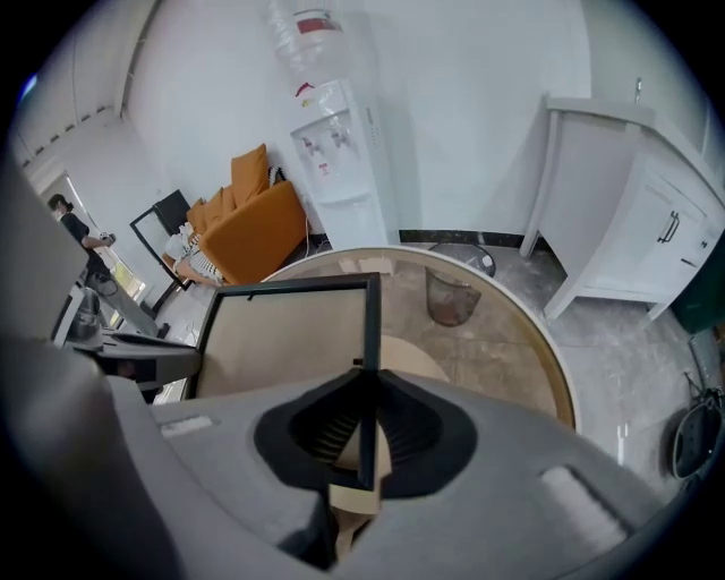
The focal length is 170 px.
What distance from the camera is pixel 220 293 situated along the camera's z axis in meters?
0.154

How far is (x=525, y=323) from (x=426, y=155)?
2.699 feet

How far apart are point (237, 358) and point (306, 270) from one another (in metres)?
0.249

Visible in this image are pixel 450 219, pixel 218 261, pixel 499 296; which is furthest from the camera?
pixel 450 219

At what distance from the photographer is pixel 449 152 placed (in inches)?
24.70

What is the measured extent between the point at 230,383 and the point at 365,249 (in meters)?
0.298

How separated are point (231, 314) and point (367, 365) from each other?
0.473ft

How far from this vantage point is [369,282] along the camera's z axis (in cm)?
13.1

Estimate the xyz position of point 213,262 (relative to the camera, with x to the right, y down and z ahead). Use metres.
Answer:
(-0.721, -0.103, 0.644)

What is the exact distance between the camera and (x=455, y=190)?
2.468 feet

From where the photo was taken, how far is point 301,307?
0.450ft

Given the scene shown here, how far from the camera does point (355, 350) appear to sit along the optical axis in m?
0.119

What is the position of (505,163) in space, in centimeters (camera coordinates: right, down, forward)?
(63.4, -55.3, 56.2)

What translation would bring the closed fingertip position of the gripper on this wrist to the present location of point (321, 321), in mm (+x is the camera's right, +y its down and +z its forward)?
(-29, -24, 24)

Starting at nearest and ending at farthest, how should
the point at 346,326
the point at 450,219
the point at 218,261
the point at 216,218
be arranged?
the point at 346,326 < the point at 218,261 < the point at 450,219 < the point at 216,218

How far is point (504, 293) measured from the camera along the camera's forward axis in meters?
0.204

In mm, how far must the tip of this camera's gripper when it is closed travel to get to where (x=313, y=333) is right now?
44

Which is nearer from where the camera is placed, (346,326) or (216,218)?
(346,326)

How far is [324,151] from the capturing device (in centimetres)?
52.7

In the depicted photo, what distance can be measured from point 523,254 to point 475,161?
591 millimetres

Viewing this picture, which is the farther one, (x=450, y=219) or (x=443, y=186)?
(x=450, y=219)

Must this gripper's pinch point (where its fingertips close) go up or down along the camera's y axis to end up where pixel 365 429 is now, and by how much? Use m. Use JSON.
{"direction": "down", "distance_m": 0.047}

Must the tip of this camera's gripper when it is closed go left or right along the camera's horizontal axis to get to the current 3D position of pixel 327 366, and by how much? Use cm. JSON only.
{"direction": "left", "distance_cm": 2.2}

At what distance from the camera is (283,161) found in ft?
2.864

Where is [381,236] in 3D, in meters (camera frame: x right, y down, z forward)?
(0.059, -0.208, 0.727)

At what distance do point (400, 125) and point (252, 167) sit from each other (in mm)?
865
